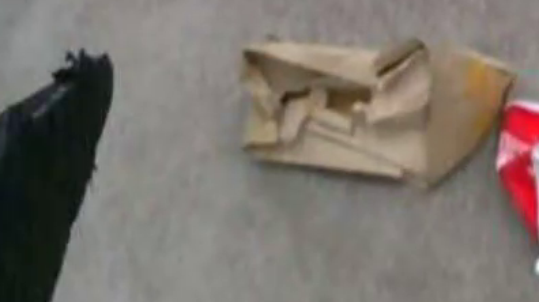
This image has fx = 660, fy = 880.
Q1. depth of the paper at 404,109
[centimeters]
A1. 40.7

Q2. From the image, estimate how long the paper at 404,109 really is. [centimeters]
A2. 16.5

